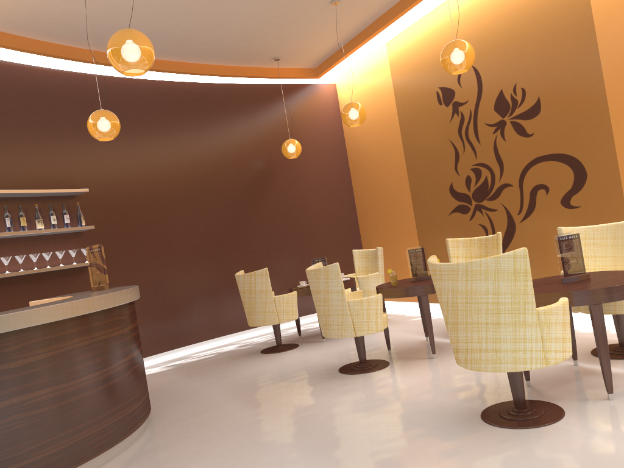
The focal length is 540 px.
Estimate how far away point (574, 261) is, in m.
3.634
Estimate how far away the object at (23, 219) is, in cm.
587.5
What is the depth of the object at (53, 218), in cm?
616.1
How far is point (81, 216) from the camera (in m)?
6.386
